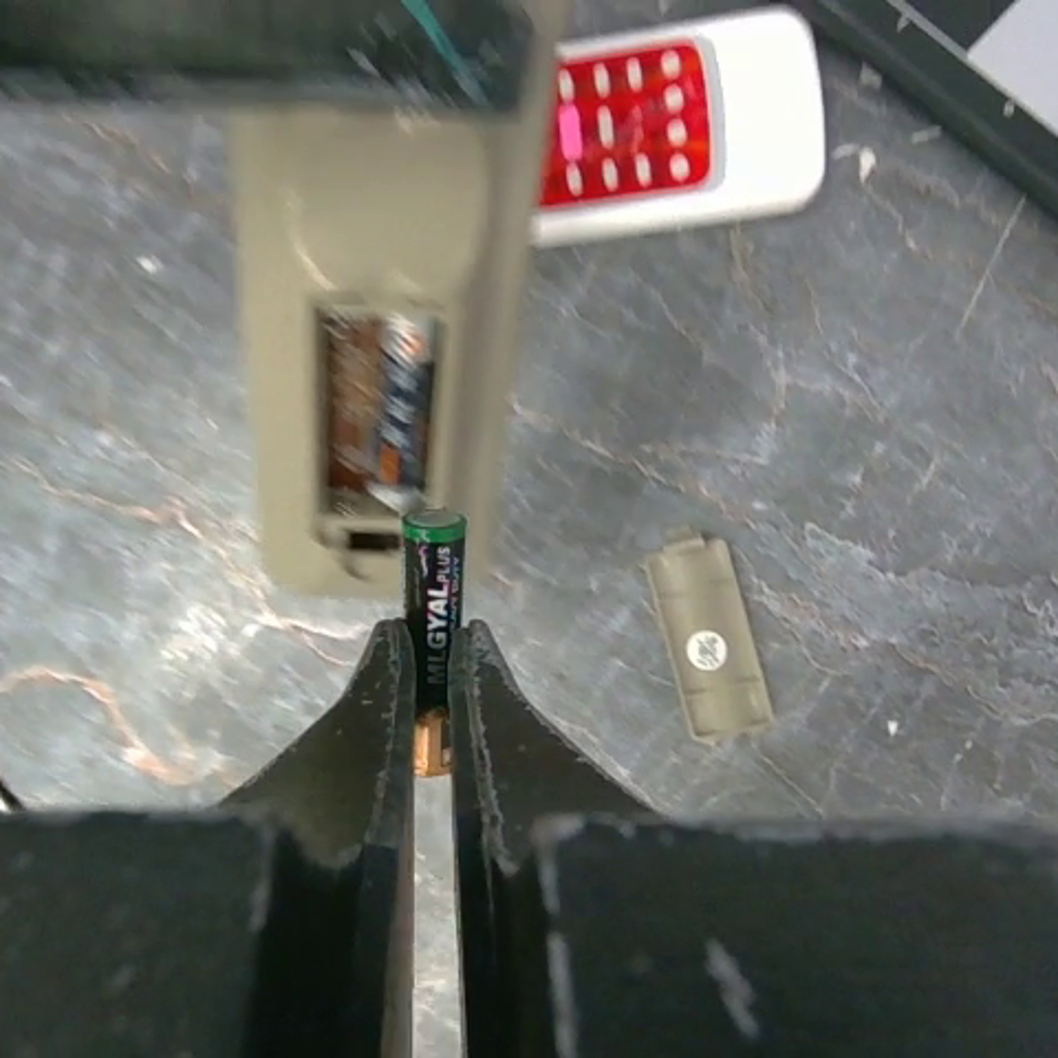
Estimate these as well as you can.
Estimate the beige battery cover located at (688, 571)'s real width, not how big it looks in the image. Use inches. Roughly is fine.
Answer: Maybe 1 inch.
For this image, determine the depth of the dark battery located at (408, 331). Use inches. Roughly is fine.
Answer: Its depth is about 6 inches.
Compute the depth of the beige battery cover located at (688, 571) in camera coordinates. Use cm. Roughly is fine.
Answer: I'd say 28 centimetres.
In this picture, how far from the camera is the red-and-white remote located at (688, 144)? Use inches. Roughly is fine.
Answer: Close to 10 inches.
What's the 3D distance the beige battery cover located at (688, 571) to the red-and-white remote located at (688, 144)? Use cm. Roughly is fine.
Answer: Approximately 12 centimetres.
